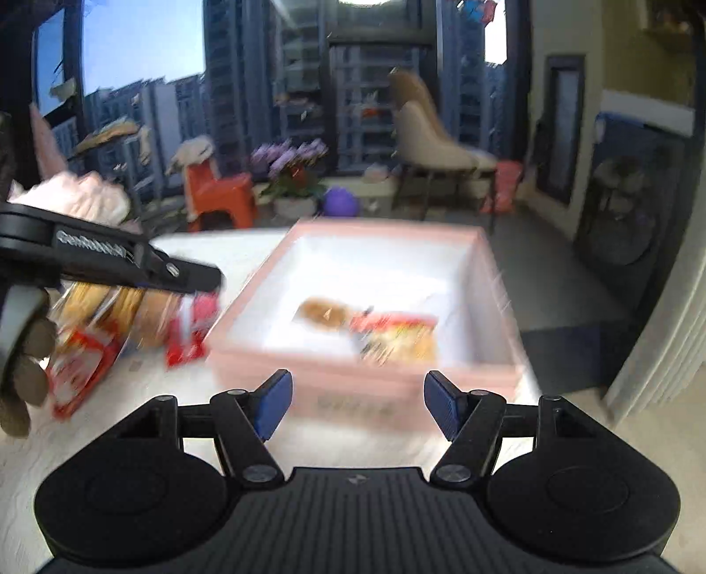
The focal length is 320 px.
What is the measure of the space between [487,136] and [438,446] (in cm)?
260.2

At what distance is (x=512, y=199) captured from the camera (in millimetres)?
2024

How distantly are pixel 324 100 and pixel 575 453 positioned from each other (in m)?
2.263

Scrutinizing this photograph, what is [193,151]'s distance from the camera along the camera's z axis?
5.137 ft

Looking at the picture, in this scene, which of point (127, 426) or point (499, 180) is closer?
point (127, 426)

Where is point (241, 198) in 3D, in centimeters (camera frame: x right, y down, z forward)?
(-62.8, -56.2, 170.3)

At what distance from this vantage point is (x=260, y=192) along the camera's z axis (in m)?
1.894

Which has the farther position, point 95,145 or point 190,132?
point 190,132

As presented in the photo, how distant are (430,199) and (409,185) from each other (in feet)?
0.546

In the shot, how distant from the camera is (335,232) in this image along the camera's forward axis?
14.17 inches

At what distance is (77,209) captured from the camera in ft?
1.039

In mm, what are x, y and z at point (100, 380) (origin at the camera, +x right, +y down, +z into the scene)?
(-241, 77, 237)

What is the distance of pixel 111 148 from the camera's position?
1566 mm

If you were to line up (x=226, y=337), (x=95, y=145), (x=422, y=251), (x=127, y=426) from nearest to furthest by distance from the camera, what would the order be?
1. (x=127, y=426)
2. (x=226, y=337)
3. (x=422, y=251)
4. (x=95, y=145)

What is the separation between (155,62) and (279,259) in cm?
275.1

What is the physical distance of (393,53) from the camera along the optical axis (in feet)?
5.842

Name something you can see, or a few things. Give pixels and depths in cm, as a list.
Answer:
- open pink box [362, 389]: 18.9 cm

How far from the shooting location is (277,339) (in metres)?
0.291
